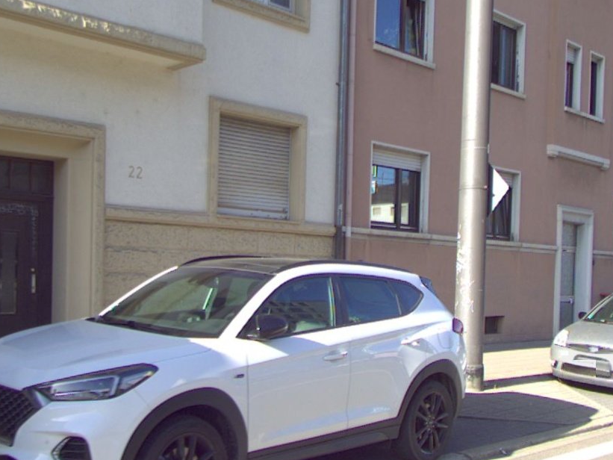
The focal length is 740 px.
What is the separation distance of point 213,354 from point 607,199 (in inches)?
666

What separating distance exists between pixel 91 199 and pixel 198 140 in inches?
76.1

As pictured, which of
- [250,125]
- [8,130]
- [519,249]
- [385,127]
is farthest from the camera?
[519,249]

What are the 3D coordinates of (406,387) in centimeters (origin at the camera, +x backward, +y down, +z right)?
(-600, 122, 80)

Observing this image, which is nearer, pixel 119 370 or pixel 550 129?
pixel 119 370

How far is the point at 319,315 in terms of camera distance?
18.8 feet

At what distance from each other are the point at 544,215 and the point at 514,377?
711cm

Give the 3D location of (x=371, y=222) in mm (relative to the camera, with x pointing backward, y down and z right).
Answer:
(-12968, -113, 1097)

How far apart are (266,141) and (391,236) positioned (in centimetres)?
319

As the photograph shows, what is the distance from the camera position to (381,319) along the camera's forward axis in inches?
233

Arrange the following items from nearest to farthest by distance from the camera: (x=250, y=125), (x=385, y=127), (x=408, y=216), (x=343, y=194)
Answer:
(x=250, y=125) → (x=343, y=194) → (x=385, y=127) → (x=408, y=216)

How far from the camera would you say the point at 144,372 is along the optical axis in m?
4.18

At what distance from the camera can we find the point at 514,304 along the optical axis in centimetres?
1628

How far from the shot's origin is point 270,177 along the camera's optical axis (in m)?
11.5

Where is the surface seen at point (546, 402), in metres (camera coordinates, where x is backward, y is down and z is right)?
(-9.22, 2.03, 2.90)

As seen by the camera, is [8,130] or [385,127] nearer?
[8,130]

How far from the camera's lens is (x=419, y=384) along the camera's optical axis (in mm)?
6175

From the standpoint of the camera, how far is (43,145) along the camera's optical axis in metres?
8.81

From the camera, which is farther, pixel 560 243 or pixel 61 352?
pixel 560 243

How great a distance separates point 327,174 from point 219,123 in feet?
7.62

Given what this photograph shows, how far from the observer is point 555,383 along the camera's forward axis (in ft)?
34.6

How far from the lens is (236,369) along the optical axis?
4.63 meters

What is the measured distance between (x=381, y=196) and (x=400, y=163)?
663mm
